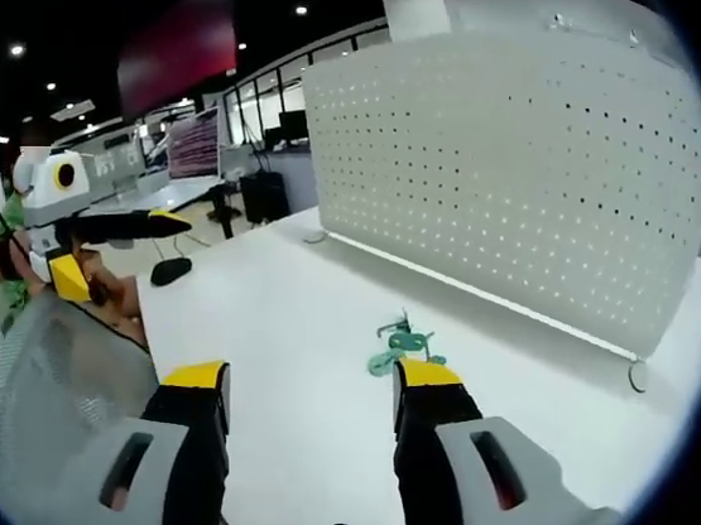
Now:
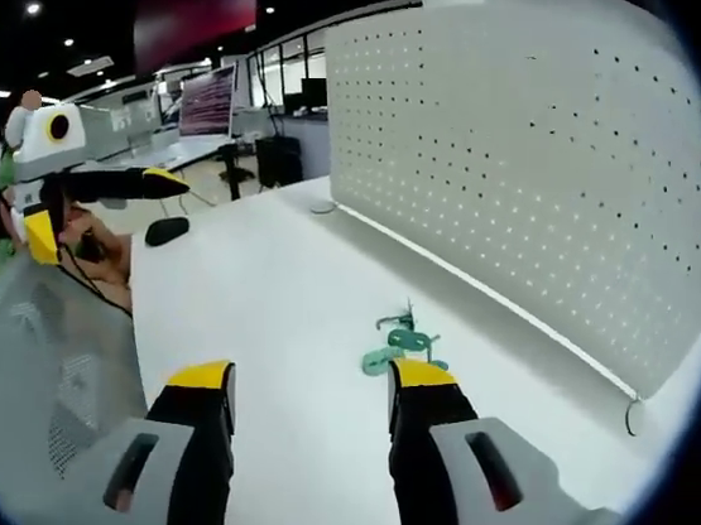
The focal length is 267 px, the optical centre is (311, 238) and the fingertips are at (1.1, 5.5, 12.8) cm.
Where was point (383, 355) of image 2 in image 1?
[385, 357]
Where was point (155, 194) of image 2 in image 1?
[162, 234]
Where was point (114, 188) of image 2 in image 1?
[120, 230]
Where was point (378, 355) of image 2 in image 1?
[381, 358]
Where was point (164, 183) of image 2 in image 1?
[169, 223]
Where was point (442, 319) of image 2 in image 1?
[436, 321]
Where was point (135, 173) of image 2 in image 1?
[140, 215]
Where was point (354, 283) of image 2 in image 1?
[351, 301]
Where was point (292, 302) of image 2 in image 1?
[297, 323]
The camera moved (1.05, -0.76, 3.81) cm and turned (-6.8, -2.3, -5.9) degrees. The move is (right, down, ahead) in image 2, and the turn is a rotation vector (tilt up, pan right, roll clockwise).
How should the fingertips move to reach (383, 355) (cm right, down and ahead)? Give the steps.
In image 1: (385, 357)
Lens distortion: too large to triangulate
Estimated depth ≈ 24.6 cm
Right of the camera ≈ 7.2 cm
Down from the camera ≈ 11.8 cm
Offset = (right, down, depth) − fingertips = (7.2, 11.8, 24.6) − (1.1, 5.5, 12.8) = (6.1, 6.3, 11.8) cm
Would closing now pinch that exact spot? no
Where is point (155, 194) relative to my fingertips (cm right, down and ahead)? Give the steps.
In image 1: (162, 234)
Lens distortion: too large to triangulate
Estimated depth ≈ 21.4 cm
Right of the camera ≈ -14.4 cm
Down from the camera ≈ -4.1 cm
Offset = (right, down, depth) − fingertips = (-14.4, -4.1, 21.4) − (1.1, 5.5, 12.8) = (-15.5, -9.6, 8.6) cm
Would closing now pinch that exact spot? no
